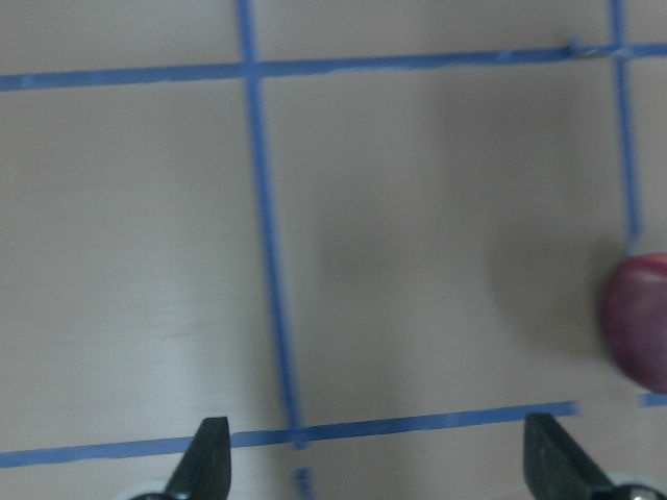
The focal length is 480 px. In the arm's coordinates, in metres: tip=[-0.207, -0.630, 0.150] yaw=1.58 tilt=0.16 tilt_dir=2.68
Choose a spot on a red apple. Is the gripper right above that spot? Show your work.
Red apple: at (633, 313)
Where the gripper would land: (340, 344)
Gap right in the image ≈ 0.188 m
Gap up in the image ≈ 0.017 m
Image right, in the arm's axes = (cos(yaw), sin(yaw)) = (cos(1.58), sin(1.58)) = (-0.009, 1.000)
Image up, in the arm's axes = (-sin(yaw), cos(yaw)) = (-1.000, -0.009)
Move = gap right × image right + gap up × image up = 0.188 × (-0.009, 1.000) + 0.017 × (-1.000, -0.009) = (-0.019, 0.188) m
Target = tip + move = (-0.207, -0.630) + (-0.019, 0.188) = (-0.226, -0.442) m
Distance to move = √((-0.019)² + 0.188²) = 0.189 m
Lined up (within 0.02 m)? 0.189 ≥ 0.02, so no
